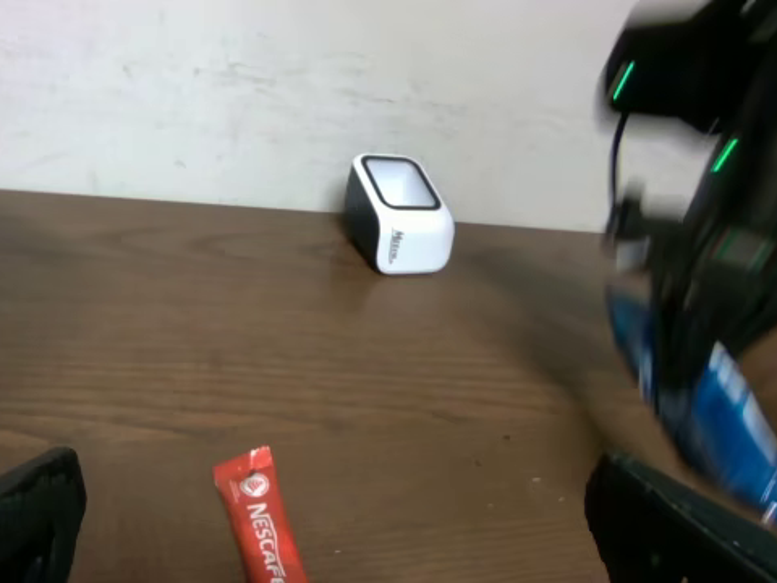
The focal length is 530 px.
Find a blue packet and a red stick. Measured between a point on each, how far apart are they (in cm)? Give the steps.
Blue packet: pixel (717, 423), depth ~ 29.3 cm
Red stick: pixel (261, 519), depth ~ 26.6 cm
Difference in the image plane ~ 25.6 cm
Depth difference = 29.3 - 26.6 = 2.7 cm
Straight-line distance = sqrt(difference in the image plane**2 + depth difference**2) = sqrt(25.6**2 + 2.7**2) = 25.7 cm
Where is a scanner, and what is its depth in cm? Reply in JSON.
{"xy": [400, 214], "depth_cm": 51.2}
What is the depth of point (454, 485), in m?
0.32
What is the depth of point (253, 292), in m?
0.47
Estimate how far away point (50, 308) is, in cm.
39.5
